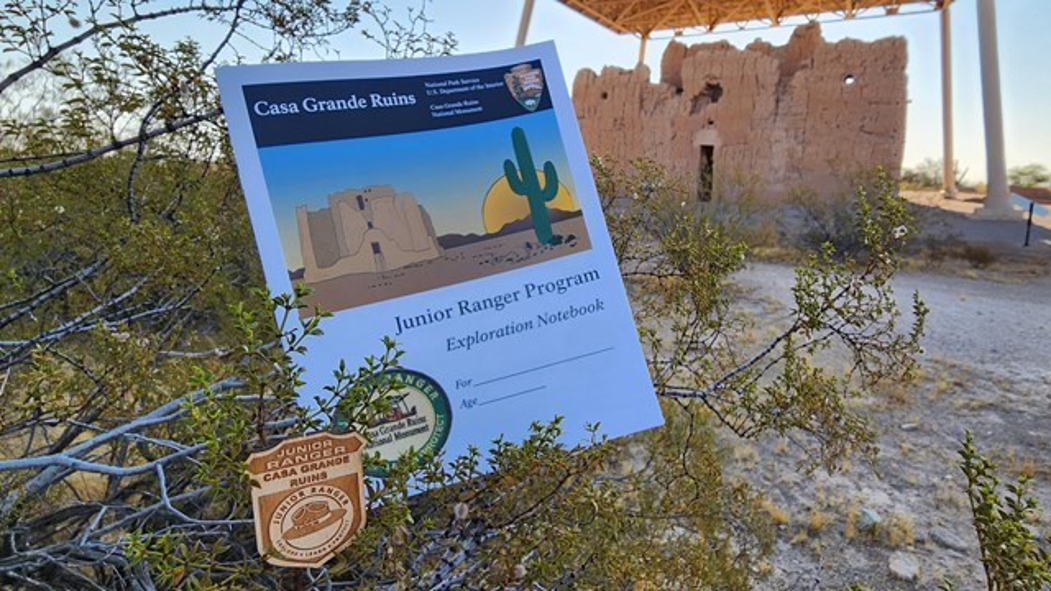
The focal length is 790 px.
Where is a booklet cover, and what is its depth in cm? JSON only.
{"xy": [444, 240], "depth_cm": 52.5}
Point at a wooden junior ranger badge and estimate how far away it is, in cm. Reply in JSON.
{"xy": [307, 498], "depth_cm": 38.2}
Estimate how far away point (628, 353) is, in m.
0.552
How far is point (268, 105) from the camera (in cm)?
49.0
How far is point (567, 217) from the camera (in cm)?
56.9
